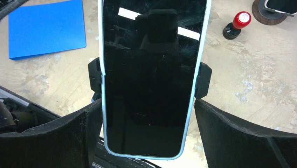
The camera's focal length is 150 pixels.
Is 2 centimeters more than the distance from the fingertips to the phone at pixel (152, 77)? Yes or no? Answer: no
